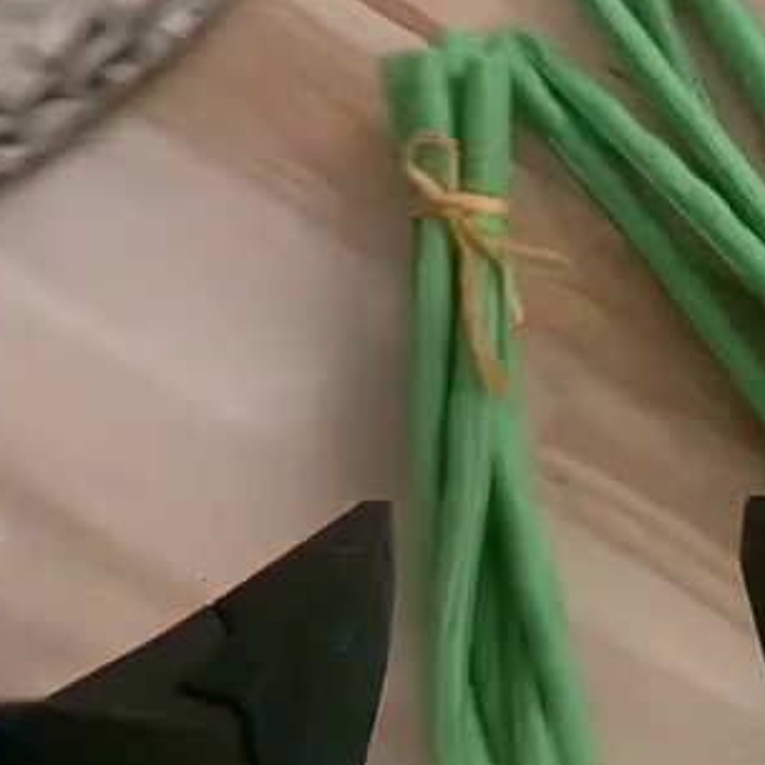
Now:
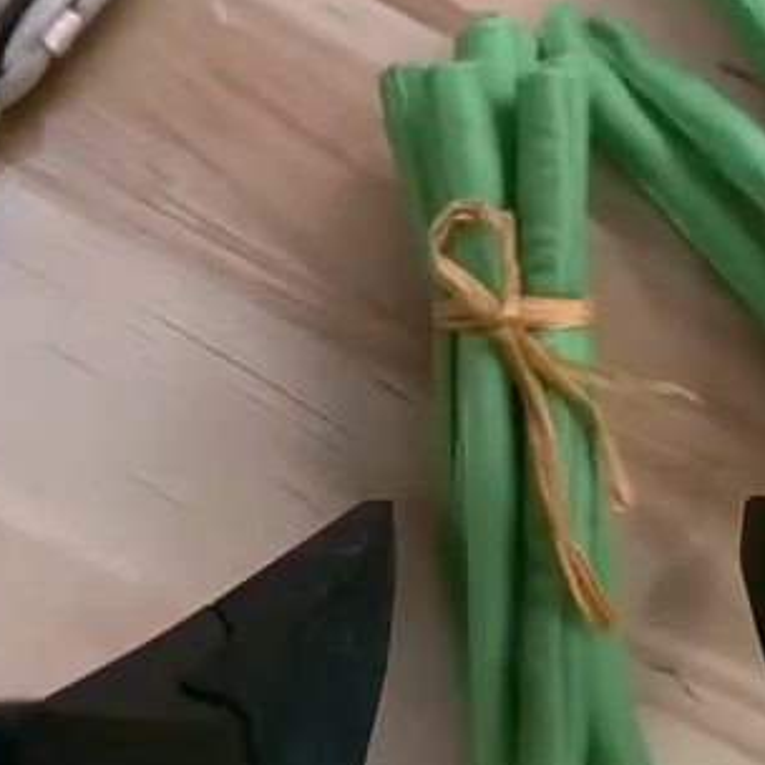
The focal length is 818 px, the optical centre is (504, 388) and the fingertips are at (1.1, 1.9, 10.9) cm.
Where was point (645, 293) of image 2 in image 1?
[552, 216]
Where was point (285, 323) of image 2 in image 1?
[310, 222]
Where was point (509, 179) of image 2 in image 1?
[458, 122]
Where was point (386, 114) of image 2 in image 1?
[383, 84]
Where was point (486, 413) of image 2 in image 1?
[435, 266]
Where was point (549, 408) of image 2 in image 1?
[475, 262]
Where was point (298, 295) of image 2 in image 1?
[318, 203]
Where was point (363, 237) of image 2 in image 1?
[363, 167]
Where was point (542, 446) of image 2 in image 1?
[469, 286]
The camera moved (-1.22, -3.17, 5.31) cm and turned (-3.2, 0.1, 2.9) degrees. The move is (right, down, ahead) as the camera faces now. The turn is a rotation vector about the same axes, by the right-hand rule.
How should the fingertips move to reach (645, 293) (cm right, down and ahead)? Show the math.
Match in image 1: (552, 216)
Lens distortion: small
With the camera's turn undone = (552, 216) rotated by (3.2, -0.1, -2.9) degrees = (541, 165)
Shift in y = 165 - 293 = -128 px
Pixels from centre = 165 - 388 = -223 px
Depth = (focal length * move down - pixels from centre * move ahead) / shift = (818 * (-3.17) - (-223) * 5.31) / (-128) = (-2593.06 - (-1184.13)) / (-128) = -1408.93 / (-128) = 11.0 cm
Right of the camera = (x - centre x) * depth / focal length = (645 - 504) * 11.0 / 818 = 1.9 cm
Down from the camera = (y - centre y) * depth / focal length = (293 - 388) * 11.0 / 818 = -1.3 cm
From the fingertips = (right, down, depth) - fingertips = (1.9, -1.3, 11.0) - (1.1, 1.9, 10.9) = (0.8, -3.2, 0.1) cm
Between the fingers? no
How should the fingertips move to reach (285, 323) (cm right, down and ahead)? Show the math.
Match in image 1: (310, 222)
Lens distortion: small
With the camera's turn undone = (310, 222) rotated by (3.2, -0.1, -2.9) degrees = (297, 184)
Shift in y = 184 - 323 = -139 px
Pixels from centre = 184 - 388 = -204 px
Depth = (focal length * move down - pixels from centre * move ahead) / shift = (818 * (-3.17) - (-204) * 5.31) / (-139) = (-2593.06 - (-1083.24)) / (-139) = -1509.82 / (-139) = 10.9 cm
Right of the camera = (x - centre x) * depth / focal length = (285 - 504) * 10.9 / 818 = -2.9 cm
Down from the camera = (y - centre y) * depth / focal length = (323 - 388) * 10.9 / 818 = -0.9 cm
From the fingertips = (right, down, depth) - fingertips = (-2.9, -0.9, 10.9) - (1.1, 1.9, 10.9) = (-4.0, -2.8, 0.0) cm
Between the fingers? no
